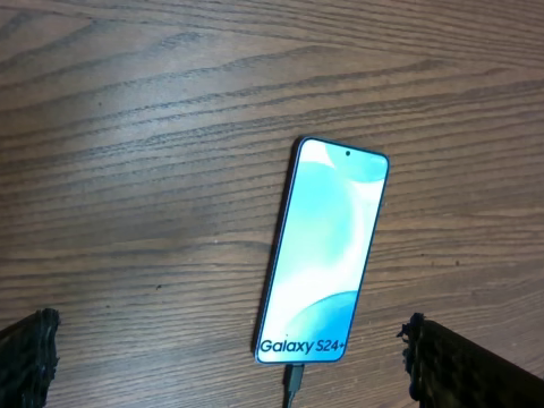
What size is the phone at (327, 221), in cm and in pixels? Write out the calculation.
Actual span ≈ 15.6 cm
Endpoints: (298, 363), (343, 145)
Span in the image = sqrt((343 - 298)^2 + (363 - 145)^2) = 223 px
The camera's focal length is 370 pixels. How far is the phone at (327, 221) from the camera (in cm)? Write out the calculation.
Depth = focal length * actual span / span in the image = 370 * 15.6 / 223 = 25.9 cm
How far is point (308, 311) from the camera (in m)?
0.26
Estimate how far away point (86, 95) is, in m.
0.19
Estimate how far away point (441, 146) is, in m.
0.29
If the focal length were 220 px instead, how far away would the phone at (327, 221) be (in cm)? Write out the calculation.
Depth = focal length * actual span / span in the image = 220 * 15.6 / 223 = 15.4 cm
